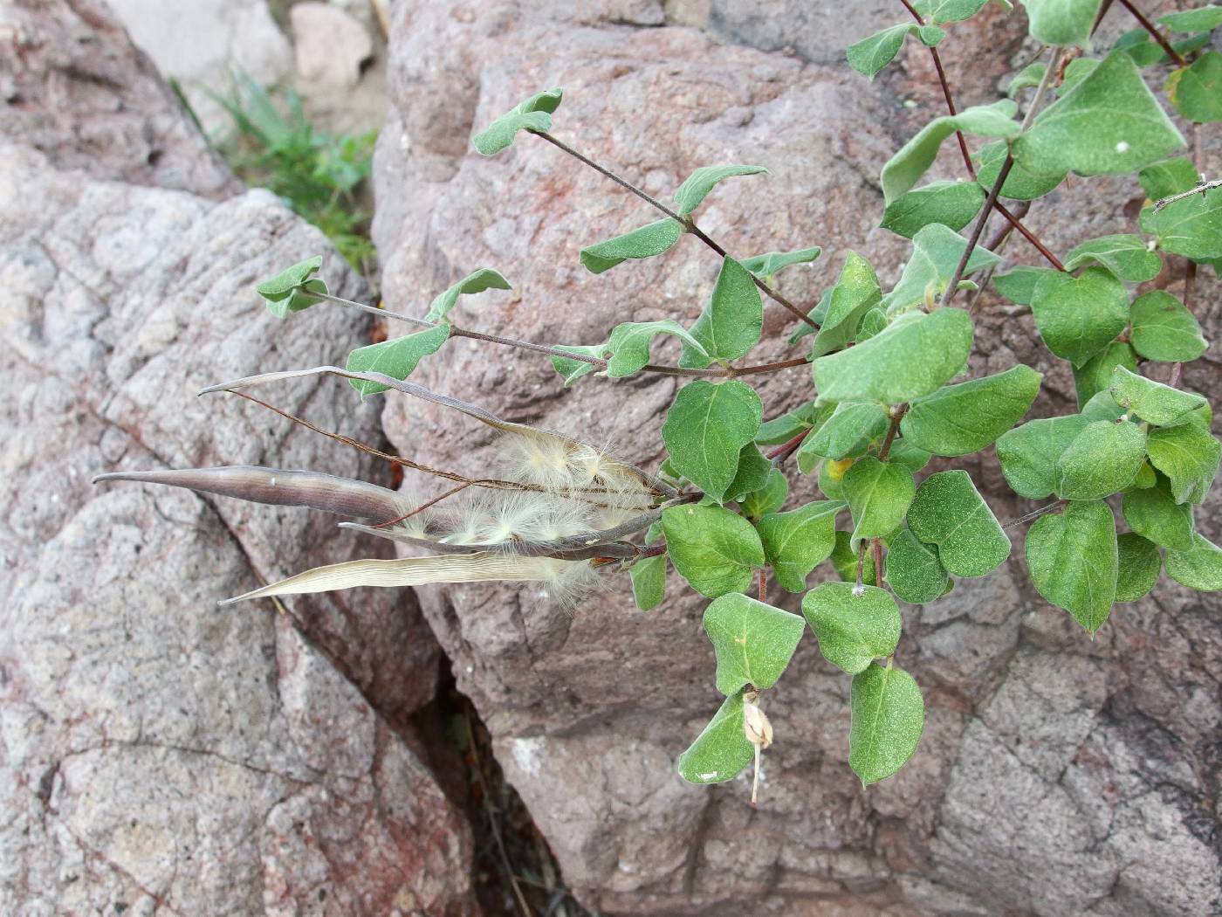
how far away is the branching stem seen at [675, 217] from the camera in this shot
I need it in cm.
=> approx. 27.3 cm
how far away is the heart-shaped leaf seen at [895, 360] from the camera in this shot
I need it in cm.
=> approx. 21.3 cm
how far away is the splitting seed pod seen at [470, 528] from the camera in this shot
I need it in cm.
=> approx. 28.2 cm
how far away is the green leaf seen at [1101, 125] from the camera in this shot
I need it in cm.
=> approx. 21.4 cm
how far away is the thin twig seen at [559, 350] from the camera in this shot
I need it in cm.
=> approx. 27.9 cm
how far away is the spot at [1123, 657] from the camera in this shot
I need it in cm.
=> approx. 33.8 cm
